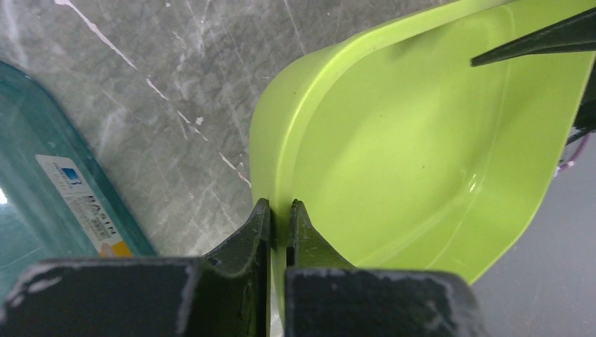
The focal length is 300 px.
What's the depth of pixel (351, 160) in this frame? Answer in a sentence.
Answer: Pixel (351, 160) is at a depth of 224 mm.
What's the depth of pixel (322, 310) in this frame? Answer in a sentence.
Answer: Pixel (322, 310) is at a depth of 31 mm.
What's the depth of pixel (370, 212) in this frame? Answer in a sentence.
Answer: Pixel (370, 212) is at a depth of 259 mm.
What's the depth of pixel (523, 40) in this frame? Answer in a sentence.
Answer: Pixel (523, 40) is at a depth of 157 mm.
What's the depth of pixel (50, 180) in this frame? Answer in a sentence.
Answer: Pixel (50, 180) is at a depth of 215 mm.
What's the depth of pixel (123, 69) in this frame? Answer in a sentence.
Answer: Pixel (123, 69) is at a depth of 288 mm.
